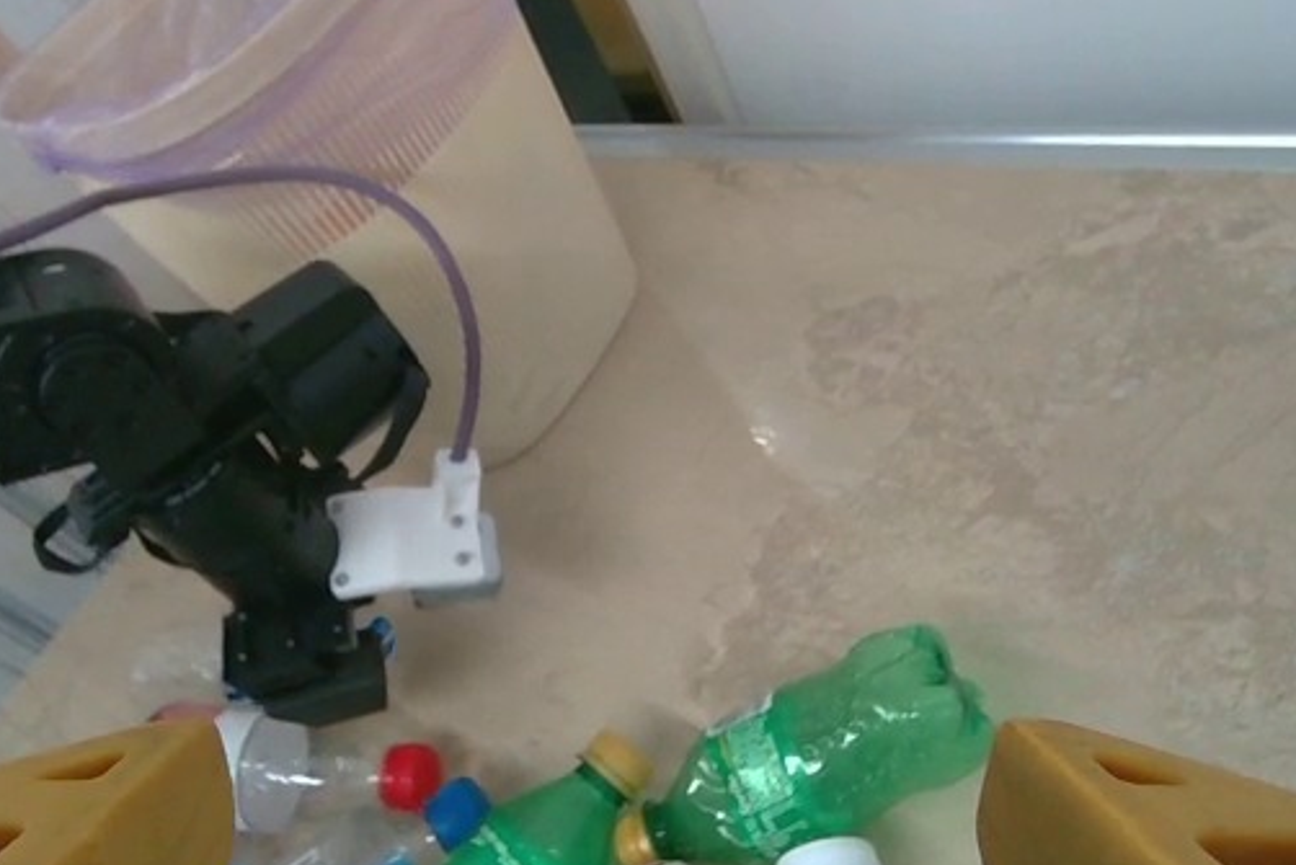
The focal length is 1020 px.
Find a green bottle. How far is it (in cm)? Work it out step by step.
Position in the image: (876, 729)
Edge pixels: (759, 704), (833, 834)
Size in pixels = √((833 − 759)² + (834 − 704)²) = 150 px
Real size ≈ 5.5 cm
Distance = focal length × real size ÷ size in pixels = 1020 × 5.5 ÷ 150 = 37.4 cm
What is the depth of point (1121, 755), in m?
0.083
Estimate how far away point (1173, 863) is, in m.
0.065
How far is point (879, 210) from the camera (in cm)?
64.6
